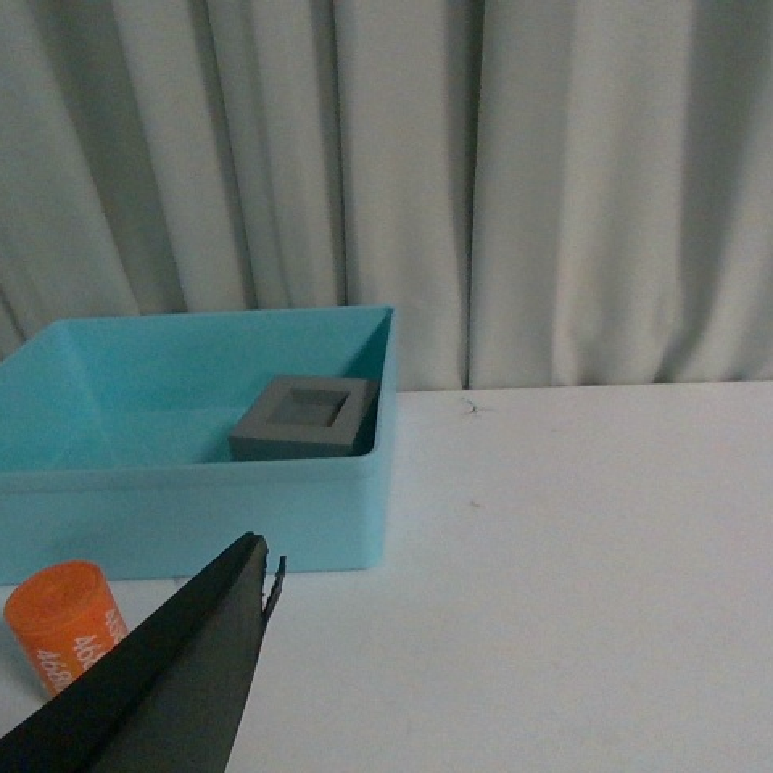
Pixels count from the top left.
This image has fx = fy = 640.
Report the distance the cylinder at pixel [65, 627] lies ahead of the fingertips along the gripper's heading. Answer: 14.1 cm
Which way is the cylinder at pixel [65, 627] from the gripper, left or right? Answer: left
